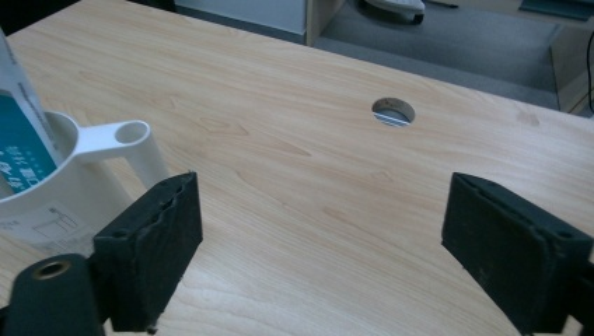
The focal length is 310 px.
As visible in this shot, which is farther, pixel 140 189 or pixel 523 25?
pixel 523 25

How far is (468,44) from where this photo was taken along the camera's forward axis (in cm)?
158.4

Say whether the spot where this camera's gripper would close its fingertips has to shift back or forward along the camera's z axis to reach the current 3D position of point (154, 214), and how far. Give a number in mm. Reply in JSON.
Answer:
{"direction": "back", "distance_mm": 43}

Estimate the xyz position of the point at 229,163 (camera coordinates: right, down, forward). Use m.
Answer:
(-0.067, -0.005, 0.304)

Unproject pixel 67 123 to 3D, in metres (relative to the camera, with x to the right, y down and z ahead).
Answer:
(-0.154, -0.030, 0.203)

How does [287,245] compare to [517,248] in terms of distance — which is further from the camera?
[287,245]

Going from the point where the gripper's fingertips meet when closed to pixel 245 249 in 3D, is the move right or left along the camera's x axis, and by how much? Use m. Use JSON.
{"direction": "left", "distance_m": 0.050}

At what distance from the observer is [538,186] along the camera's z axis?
0.29 m

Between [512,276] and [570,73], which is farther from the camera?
[570,73]

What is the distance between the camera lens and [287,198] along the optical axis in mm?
280

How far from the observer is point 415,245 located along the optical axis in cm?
25.4

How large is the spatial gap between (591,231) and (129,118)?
1.536ft

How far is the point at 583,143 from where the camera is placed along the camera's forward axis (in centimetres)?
33.3

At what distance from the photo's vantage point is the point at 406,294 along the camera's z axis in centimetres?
23.0

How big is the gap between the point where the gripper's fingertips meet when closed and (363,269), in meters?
0.15

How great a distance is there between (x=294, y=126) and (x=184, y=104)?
0.441ft

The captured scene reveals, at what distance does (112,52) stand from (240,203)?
31.9 centimetres

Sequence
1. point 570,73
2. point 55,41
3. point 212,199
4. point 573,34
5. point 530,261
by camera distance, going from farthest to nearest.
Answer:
point 573,34 → point 570,73 → point 55,41 → point 212,199 → point 530,261

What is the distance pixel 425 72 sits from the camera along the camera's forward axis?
142.5 cm

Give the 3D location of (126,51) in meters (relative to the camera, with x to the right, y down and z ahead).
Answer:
(-0.238, -0.164, 0.425)

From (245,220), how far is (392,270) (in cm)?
12.8

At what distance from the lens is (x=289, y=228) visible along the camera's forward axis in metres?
0.26

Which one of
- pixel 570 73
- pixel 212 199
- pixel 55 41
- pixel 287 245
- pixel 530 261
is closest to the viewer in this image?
pixel 530 261

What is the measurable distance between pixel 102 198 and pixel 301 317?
16.6 cm

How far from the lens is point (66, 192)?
0.19 m

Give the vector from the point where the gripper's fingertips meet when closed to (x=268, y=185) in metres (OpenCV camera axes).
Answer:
(-0.035, 0.010, 0.176)

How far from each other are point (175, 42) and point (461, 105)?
396mm
